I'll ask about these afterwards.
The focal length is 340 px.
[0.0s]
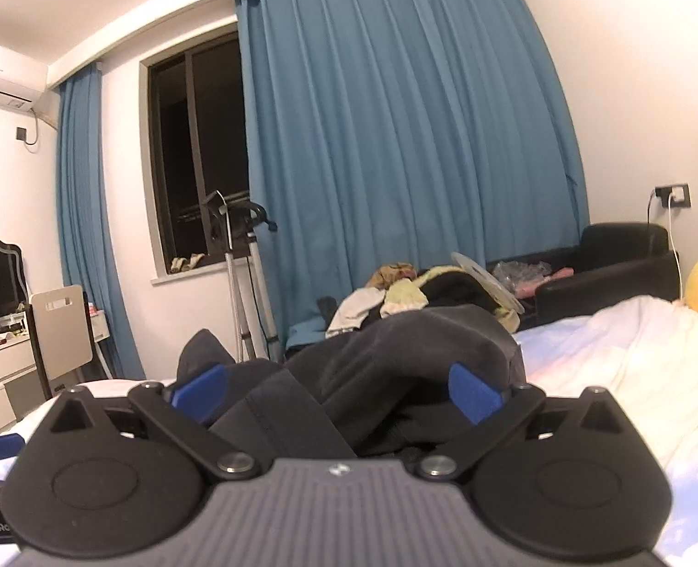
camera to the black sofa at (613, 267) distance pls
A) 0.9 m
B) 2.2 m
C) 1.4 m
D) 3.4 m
A
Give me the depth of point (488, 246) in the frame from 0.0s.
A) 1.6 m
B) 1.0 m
A
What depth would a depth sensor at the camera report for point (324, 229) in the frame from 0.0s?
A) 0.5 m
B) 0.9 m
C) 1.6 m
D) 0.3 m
C
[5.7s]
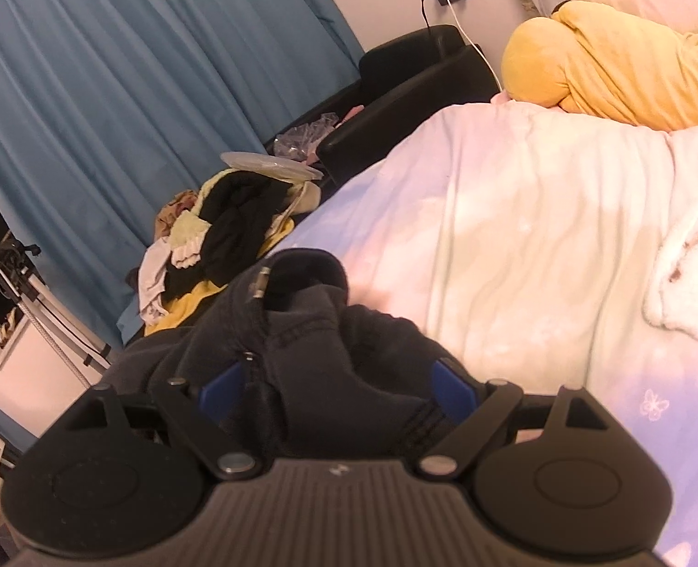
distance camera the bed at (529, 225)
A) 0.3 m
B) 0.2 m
A
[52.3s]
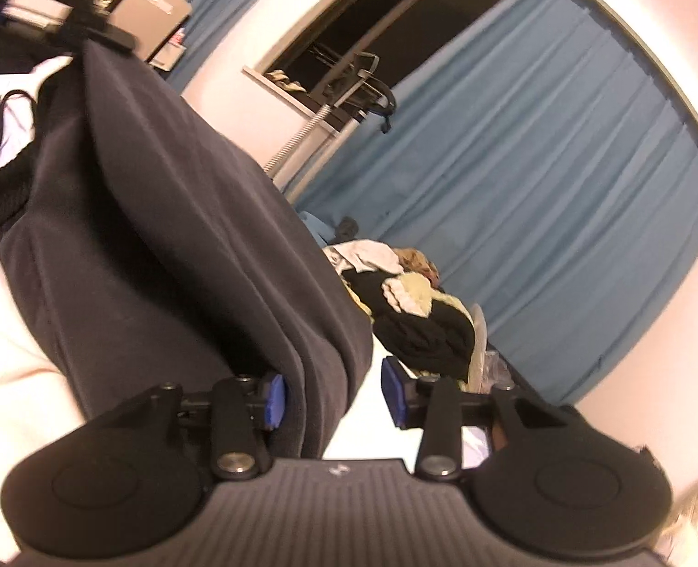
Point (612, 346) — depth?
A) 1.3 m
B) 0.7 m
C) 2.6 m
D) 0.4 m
A
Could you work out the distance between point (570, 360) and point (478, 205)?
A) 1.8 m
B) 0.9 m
B
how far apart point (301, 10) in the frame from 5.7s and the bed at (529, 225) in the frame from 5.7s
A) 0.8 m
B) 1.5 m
B
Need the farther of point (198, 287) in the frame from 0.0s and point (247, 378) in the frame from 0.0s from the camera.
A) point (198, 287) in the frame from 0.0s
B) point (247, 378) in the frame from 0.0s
A
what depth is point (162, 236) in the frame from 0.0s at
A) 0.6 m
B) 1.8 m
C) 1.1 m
B
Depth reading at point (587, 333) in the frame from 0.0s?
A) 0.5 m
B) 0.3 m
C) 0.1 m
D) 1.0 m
A
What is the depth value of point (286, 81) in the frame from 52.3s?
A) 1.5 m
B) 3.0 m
A
